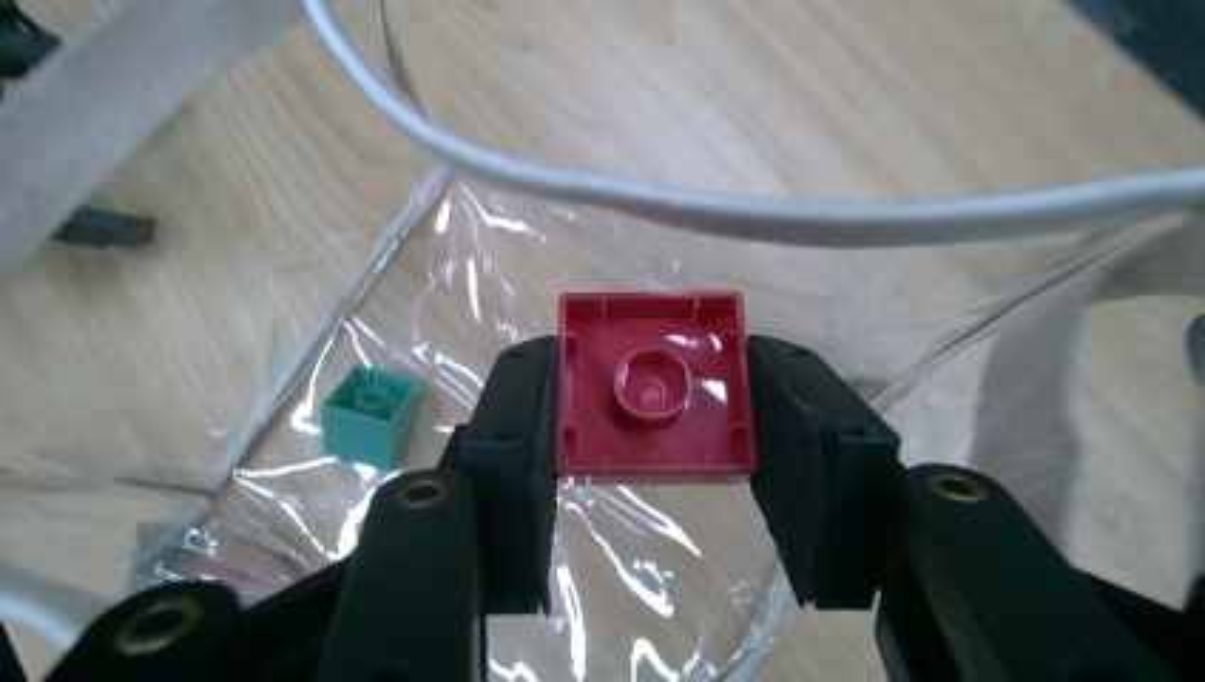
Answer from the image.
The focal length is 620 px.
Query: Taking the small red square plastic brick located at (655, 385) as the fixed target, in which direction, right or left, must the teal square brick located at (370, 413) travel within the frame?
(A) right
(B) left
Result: (A)
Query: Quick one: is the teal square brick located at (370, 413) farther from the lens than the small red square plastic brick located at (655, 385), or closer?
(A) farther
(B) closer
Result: (A)
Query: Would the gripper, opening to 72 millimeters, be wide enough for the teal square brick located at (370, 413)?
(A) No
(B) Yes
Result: (B)
